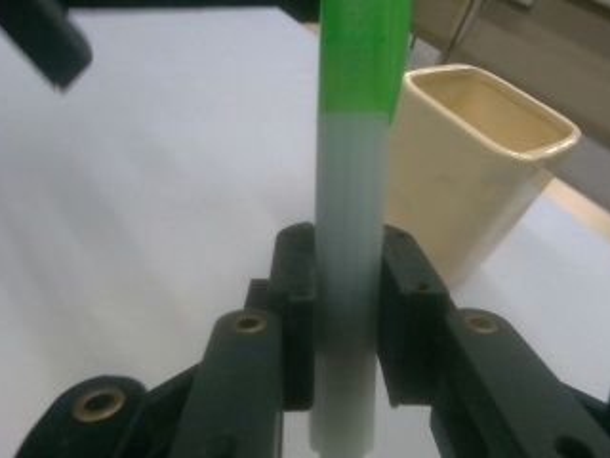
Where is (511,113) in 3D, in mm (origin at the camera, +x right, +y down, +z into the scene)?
(124, -69, 247)

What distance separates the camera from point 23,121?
288 mm

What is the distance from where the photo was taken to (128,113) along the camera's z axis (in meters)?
0.32

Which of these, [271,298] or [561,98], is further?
[561,98]

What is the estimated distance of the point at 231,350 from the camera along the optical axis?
6.3 centimetres

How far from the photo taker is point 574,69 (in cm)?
139.2

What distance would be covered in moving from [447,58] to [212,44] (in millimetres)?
1458

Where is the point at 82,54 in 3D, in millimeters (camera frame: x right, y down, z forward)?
(-89, -70, 166)

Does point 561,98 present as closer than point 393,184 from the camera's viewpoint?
No

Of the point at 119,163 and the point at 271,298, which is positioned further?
the point at 119,163

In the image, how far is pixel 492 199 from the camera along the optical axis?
0.20 metres

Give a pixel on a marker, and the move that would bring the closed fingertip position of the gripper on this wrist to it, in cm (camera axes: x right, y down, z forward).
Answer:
(349, 180), offset (0.0, -1.6, -3.2)

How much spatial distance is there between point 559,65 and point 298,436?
164.5cm

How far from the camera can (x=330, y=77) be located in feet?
0.25

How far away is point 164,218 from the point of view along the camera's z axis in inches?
10.14

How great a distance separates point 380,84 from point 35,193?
245 mm

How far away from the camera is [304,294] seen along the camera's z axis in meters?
0.07

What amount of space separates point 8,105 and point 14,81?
0.04 m

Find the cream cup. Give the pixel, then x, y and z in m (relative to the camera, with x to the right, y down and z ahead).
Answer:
(483, 180), at (0.083, -0.023, 0.193)
